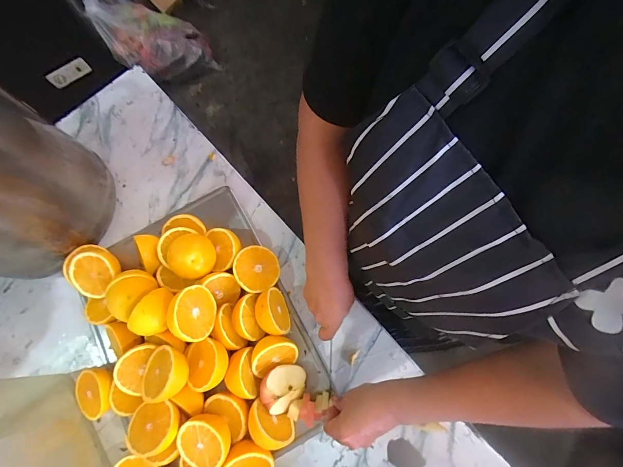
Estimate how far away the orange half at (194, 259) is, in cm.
53.6
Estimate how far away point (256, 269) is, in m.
0.547
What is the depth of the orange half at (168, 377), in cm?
47.7
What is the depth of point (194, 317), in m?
0.470
